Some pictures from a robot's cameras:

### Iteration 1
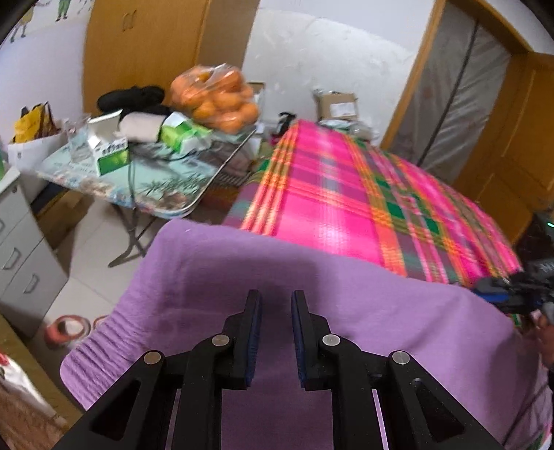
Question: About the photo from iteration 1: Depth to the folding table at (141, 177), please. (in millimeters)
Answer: Around 424 millimeters


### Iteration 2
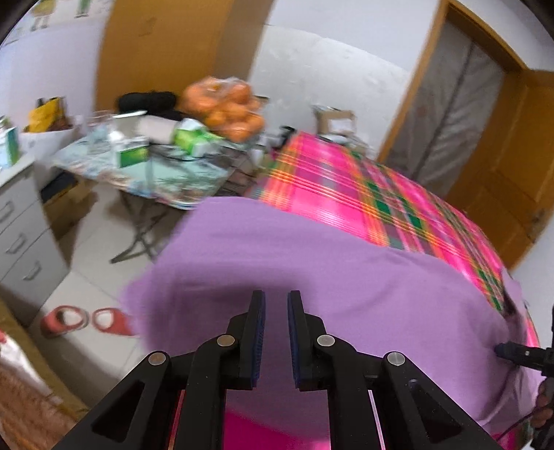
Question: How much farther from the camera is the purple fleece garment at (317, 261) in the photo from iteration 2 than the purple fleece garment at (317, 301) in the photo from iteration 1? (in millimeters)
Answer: 39 millimeters

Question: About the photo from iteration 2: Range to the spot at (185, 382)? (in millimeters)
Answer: Around 59 millimeters

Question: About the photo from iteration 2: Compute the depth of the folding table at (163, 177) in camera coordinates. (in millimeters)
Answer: Around 471 millimeters

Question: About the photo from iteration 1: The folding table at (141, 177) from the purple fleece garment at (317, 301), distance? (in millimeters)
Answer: Around 456 millimeters

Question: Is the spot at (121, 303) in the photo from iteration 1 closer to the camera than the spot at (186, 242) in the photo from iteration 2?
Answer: Yes

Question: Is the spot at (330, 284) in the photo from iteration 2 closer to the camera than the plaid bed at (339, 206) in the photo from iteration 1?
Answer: Yes

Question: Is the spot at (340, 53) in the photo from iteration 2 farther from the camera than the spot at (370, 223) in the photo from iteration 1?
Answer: Yes

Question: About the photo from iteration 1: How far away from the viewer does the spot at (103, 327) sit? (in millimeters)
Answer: Around 97 millimeters

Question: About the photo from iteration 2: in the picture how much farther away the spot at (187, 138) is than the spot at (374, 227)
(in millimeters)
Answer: Around 277 millimeters

